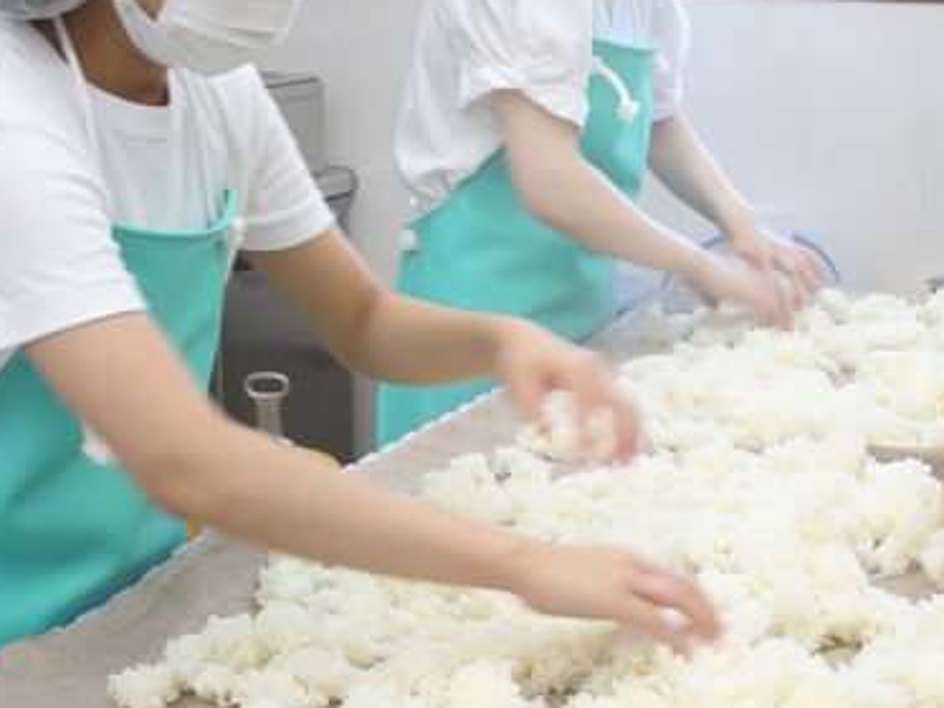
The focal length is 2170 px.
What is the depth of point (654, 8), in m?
3.152
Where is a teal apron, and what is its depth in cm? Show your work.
Location: (520, 244)
Edge pixels: (378, 441), (651, 51)
Span in the image = √((651 − 378)² + (441 − 51)²) = 476 px
Real span ≈ 65.8 cm
Depth = focal length × real span ÷ span in the image = 2170 × 65.8 ÷ 476 = 300.0 cm
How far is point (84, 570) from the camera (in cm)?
223.4
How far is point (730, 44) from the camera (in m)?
4.046
